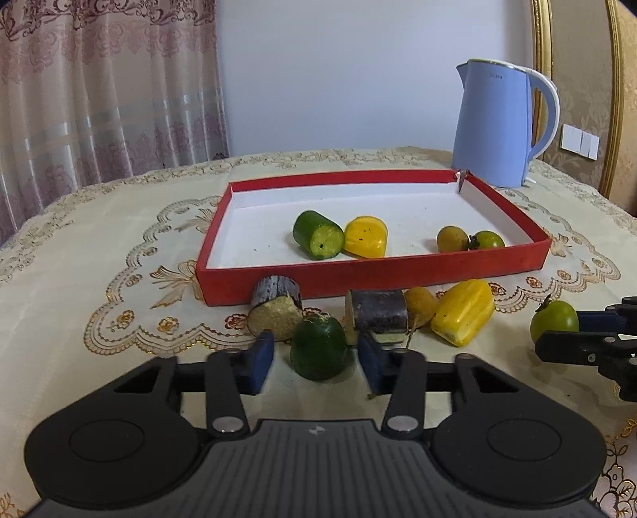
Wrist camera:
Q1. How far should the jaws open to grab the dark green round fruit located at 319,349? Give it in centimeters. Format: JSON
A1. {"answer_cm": 3.1}

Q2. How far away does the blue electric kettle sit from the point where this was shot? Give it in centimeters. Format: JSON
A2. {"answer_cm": 42.4}

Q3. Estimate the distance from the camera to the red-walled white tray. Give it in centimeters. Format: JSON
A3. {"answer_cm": 28.8}

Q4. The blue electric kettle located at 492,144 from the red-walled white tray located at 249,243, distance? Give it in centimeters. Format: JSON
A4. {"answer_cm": 44.0}

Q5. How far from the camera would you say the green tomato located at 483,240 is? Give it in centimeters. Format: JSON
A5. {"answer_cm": 22.8}

